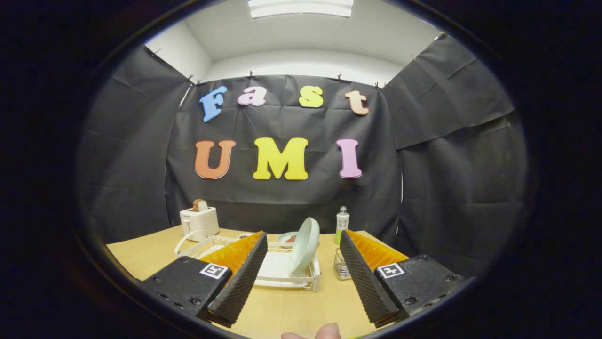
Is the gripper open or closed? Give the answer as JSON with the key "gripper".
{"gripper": "open"}
What's the camera depth reading for pixel (209, 205), in cm? A rough figure will do.
85 centimeters
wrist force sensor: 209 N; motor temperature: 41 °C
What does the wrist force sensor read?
It reads 209 N.
How far does the camera sit from pixel (377, 131), in cm? A rough figure will do.
104 centimeters
how far away is the white toaster at (199, 222) from the camera in this shot
(Unit: cm) A rough figure will do.
51 centimeters
Pixel (248, 79) is it farther from camera than pixel (423, 187)?
yep
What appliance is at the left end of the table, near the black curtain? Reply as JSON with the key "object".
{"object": "toaster"}
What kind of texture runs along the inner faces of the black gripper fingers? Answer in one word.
Ridged
